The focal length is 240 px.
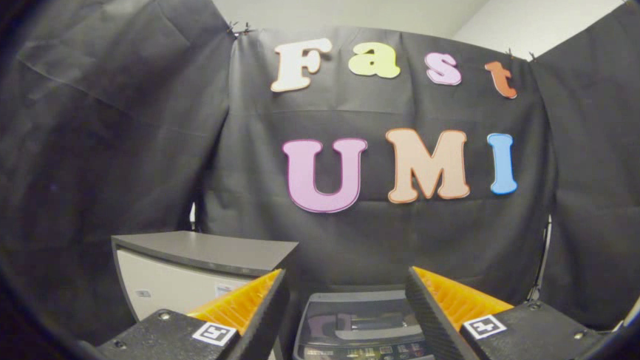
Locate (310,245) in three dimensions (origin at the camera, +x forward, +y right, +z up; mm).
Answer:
(803, -38, -255)

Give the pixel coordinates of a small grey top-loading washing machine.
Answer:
(362, 355)

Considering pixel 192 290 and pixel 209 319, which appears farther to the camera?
pixel 192 290

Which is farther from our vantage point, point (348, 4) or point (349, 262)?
point (348, 4)

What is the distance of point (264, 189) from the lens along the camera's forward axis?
843 millimetres

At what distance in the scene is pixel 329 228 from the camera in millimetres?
808

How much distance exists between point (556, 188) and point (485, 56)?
92.0cm

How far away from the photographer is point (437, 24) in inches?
78.30

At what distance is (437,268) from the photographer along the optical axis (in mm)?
758

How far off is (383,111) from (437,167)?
0.322m

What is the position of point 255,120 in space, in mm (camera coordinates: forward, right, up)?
(886, -253, 257)

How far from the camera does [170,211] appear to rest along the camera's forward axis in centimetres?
65.8

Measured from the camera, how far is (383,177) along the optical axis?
2.712ft

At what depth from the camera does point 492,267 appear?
29.22 inches

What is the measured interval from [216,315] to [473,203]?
0.950 metres

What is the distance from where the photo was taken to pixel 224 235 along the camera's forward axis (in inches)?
31.84

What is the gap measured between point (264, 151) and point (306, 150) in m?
0.156
